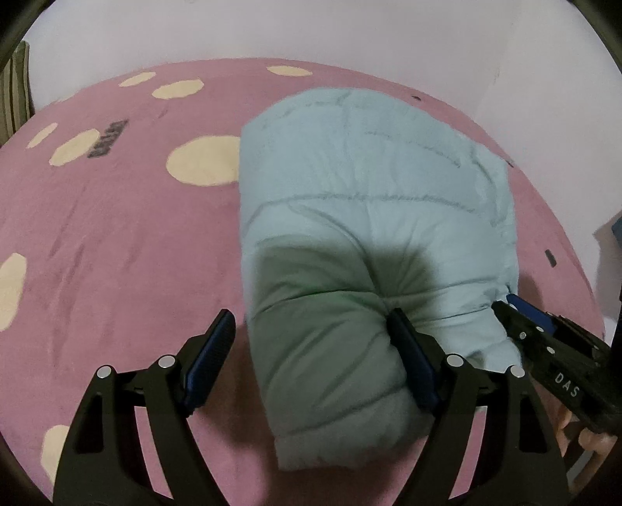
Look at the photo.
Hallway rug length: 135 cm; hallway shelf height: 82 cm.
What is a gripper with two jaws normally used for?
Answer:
It is normally used for grasping and holding objects.
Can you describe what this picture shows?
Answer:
Black gripper jaws are around a folded, quilted, padded item lying on a spotted cover, with a pale wall behind and another gripper at the right.
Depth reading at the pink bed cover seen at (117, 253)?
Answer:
It's 14.7 centimetres away.
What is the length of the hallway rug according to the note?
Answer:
The hallway rug is 135 cm long.
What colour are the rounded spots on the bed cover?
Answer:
The spots are pale yellow or cream.
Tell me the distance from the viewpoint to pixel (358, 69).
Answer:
Roughly 61.9 centimetres from the viewpoint.
